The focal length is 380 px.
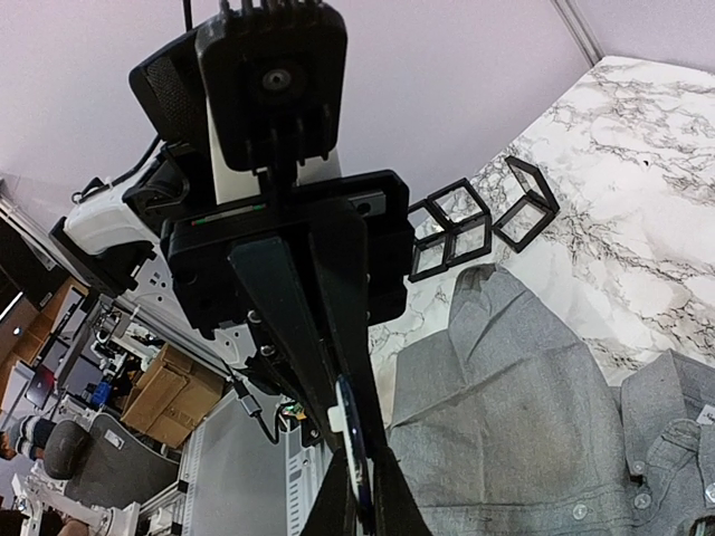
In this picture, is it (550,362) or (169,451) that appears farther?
(169,451)

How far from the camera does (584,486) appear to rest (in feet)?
0.68

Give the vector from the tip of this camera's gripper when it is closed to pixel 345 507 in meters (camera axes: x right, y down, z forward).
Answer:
(-0.004, -0.003, -0.026)

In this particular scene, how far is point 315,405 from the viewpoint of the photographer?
0.11 metres

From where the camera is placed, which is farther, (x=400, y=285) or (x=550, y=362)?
(x=550, y=362)

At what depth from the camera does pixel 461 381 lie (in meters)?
0.32

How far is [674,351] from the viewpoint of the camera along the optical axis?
234mm

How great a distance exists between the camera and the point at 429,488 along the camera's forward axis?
30.0 cm

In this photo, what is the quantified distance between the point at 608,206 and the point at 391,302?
13.86 inches

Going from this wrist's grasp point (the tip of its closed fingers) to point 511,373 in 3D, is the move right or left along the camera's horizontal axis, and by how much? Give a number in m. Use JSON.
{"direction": "right", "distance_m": 0.123}

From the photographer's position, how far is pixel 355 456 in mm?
80

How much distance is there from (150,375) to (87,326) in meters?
0.22

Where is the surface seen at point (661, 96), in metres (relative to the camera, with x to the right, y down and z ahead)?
(0.426, -0.239, 0.380)

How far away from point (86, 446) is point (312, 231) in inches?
73.04

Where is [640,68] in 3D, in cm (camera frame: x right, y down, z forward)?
(45.5, -31.9, 44.0)

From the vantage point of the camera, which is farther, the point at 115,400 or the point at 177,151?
the point at 115,400

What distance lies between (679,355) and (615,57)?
1.845 ft

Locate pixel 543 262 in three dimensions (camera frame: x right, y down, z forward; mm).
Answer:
(214, -4, 408)

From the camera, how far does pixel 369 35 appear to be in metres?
0.52

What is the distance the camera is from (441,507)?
0.28m

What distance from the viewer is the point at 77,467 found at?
1.21 metres

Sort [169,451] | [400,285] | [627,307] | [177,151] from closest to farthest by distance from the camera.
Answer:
[400,285], [177,151], [627,307], [169,451]

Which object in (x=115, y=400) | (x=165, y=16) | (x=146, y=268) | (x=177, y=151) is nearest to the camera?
(x=177, y=151)

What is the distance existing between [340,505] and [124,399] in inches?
164.21

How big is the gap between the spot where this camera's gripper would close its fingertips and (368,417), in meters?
0.01

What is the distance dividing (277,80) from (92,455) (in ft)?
6.16

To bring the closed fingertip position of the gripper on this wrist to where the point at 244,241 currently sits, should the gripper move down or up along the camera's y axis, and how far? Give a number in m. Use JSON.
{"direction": "up", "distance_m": 0.061}
